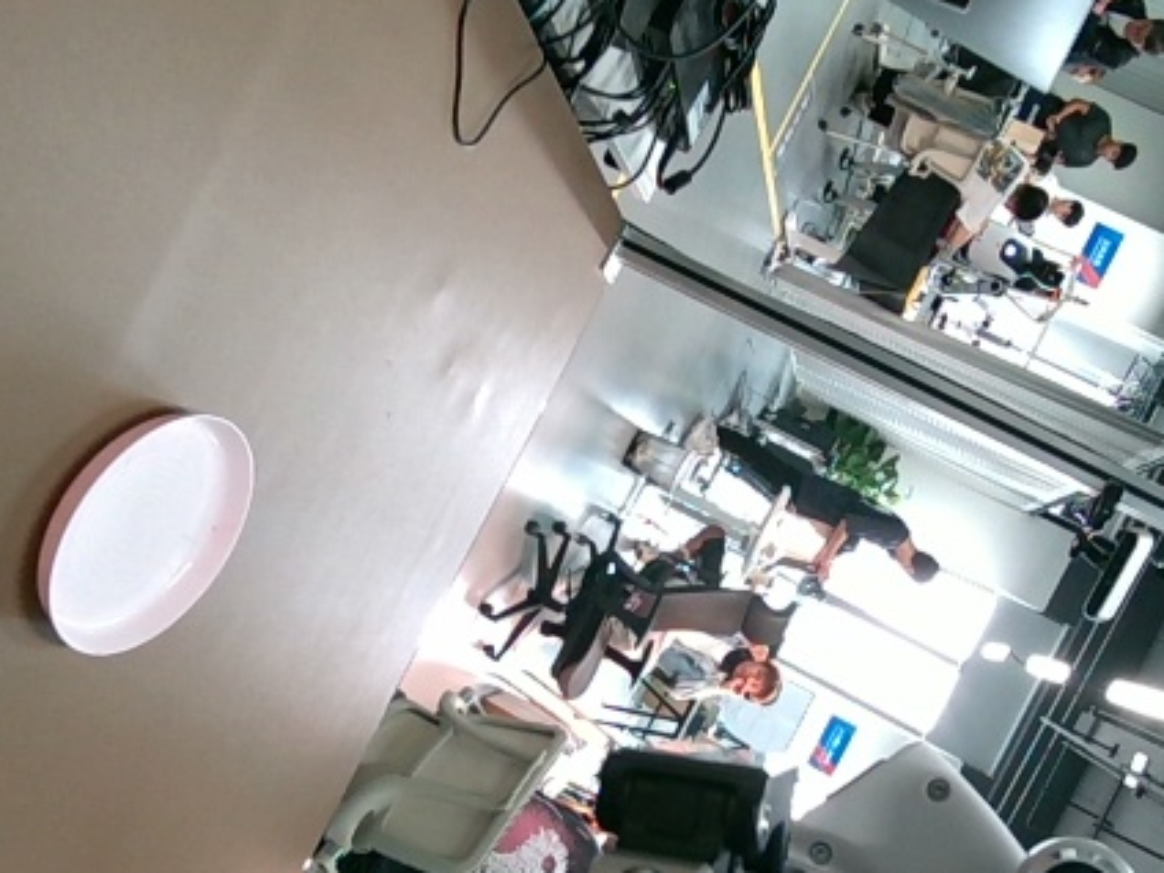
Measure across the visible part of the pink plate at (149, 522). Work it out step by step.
Actual size ~ 18.4 cm
Edges: (60, 635), (230, 423)
Apparent size = sqrt((230 - 60)**2 + (635 - 423)**2) = 272 px
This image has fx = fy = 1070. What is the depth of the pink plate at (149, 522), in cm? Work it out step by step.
Depth = focal length * actual size / apparent size = 1070 * 18.4 / 272 = 72.4 cm
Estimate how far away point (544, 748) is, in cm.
240.8
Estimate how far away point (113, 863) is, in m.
0.939
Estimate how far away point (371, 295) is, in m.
0.886
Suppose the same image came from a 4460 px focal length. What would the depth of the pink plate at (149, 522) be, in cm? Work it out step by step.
Depth = focal length * actual size / apparent size = 4460 * 18.4 / 272 = 301.7 cm
